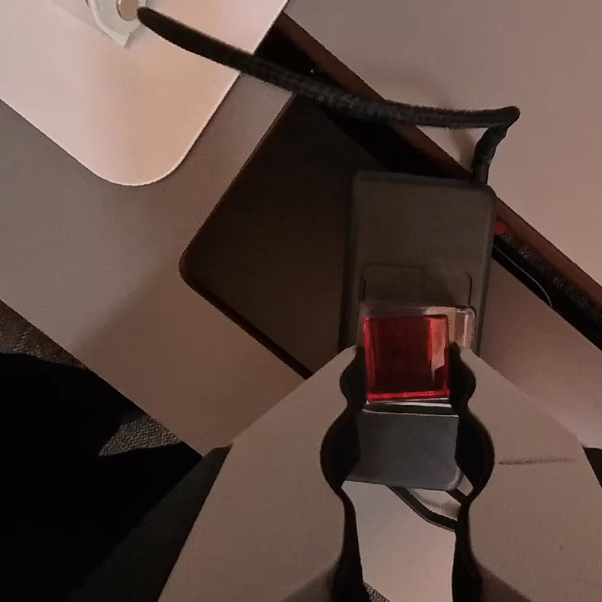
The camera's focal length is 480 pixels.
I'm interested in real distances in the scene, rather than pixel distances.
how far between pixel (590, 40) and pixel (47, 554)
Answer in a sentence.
The direct distance between pixel (590, 40) and pixel (47, 554) works out to 0.351 metres.
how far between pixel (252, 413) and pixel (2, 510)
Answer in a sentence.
The direct distance between pixel (252, 413) and pixel (2, 510) works out to 0.148 metres.
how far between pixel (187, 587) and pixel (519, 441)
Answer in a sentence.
The direct distance between pixel (187, 587) and pixel (519, 441) works out to 0.063 metres.
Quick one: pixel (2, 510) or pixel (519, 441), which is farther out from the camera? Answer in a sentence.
Given pixel (519, 441) and pixel (2, 510), the farther one from the lens is pixel (2, 510).
